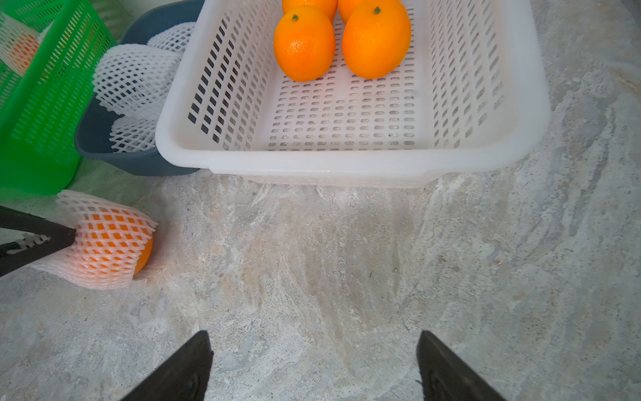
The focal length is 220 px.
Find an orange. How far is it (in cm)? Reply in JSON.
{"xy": [377, 36], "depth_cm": 23.7}
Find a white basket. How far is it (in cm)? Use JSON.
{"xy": [457, 112], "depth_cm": 19.3}
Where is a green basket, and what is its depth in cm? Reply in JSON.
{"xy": [45, 99], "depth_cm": 31.3}
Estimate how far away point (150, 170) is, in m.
0.29
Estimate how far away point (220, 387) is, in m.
0.21
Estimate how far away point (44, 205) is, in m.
0.35
